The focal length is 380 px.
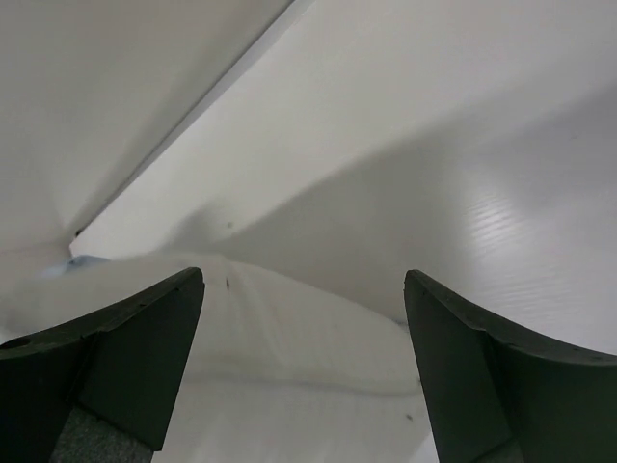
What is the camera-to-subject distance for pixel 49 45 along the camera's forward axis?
0.309m

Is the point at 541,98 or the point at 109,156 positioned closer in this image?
the point at 541,98

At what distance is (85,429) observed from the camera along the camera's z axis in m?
0.076

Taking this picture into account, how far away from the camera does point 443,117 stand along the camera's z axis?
30.4 centimetres

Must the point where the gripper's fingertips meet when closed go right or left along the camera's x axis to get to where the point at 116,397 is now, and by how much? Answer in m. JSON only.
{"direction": "left", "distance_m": 0.040}

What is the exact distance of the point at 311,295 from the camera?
385 mm

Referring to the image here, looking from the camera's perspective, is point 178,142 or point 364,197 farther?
point 178,142

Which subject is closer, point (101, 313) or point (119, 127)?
point (101, 313)

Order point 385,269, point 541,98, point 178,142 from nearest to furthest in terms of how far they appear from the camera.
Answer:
point 541,98 → point 385,269 → point 178,142

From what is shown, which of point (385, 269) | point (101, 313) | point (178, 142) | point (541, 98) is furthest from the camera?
point (178, 142)

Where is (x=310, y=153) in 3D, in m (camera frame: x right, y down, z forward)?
(-0.005, -0.076, 0.389)

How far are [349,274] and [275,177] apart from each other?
5.36 inches

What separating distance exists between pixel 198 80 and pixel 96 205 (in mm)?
407

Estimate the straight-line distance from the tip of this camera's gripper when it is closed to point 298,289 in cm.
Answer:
24.6

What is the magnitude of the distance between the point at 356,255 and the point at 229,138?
8.29 inches

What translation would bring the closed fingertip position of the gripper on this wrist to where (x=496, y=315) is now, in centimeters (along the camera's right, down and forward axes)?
(5.2, 0.3, -5.3)

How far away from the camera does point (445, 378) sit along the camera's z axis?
102 millimetres

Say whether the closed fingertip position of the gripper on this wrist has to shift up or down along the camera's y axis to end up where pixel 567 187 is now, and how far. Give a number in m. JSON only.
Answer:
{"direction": "up", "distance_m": 0.047}

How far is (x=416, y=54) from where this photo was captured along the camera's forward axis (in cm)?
30.8

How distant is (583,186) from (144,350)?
0.921 feet

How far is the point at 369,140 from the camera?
0.347 meters

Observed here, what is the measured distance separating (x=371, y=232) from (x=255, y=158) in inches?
6.50

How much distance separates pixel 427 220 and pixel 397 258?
0.152 ft

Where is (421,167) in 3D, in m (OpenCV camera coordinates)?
(0.090, -0.052, 0.322)

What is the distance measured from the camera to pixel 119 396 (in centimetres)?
8.8

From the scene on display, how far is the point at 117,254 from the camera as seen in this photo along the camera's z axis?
0.707 meters

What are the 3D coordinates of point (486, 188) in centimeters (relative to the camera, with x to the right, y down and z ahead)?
(13.2, -3.1, 29.2)
